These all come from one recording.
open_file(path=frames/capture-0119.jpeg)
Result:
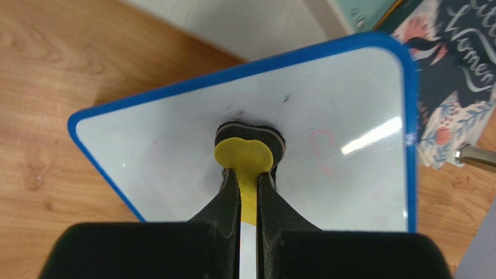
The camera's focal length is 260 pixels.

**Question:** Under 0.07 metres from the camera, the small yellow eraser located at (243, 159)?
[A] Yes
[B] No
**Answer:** [B] No

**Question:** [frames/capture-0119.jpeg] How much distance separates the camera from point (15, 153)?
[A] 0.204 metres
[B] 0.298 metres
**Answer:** [A] 0.204 metres

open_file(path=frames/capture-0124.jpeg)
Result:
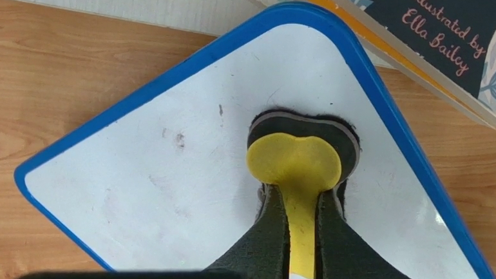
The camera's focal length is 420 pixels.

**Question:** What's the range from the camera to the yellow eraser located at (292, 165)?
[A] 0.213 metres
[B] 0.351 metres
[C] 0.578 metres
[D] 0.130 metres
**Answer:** [D] 0.130 metres

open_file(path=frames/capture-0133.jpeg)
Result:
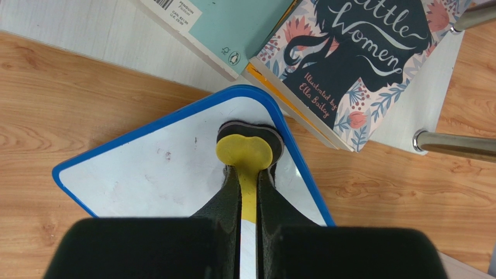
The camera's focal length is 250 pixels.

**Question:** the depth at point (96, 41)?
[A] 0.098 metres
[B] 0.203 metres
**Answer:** [B] 0.203 metres

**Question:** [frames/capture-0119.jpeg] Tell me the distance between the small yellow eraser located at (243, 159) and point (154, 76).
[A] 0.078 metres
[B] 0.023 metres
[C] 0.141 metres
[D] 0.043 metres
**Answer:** [C] 0.141 metres

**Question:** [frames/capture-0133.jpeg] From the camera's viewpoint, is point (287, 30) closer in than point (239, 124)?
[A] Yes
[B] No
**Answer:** [B] No

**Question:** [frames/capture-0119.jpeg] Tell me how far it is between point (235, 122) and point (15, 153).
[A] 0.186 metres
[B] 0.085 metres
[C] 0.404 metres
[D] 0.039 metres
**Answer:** [A] 0.186 metres

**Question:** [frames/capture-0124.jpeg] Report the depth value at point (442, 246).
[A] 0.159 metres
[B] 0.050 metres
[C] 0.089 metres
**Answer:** [A] 0.159 metres

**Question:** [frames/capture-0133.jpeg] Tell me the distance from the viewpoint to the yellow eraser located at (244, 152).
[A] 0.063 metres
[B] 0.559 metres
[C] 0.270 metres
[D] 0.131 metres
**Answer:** [D] 0.131 metres

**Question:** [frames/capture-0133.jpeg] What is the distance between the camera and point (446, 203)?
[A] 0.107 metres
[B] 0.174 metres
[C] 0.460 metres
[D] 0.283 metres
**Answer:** [C] 0.460 metres

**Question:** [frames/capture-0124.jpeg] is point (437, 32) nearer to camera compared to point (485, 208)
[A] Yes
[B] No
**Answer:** [A] Yes

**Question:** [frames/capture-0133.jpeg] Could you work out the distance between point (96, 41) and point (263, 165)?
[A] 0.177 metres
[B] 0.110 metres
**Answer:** [A] 0.177 metres

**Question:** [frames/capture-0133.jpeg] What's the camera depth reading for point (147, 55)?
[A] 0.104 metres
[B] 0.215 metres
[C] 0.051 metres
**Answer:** [B] 0.215 metres

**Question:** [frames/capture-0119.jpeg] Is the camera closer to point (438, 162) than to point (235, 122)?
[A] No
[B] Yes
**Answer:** [A] No

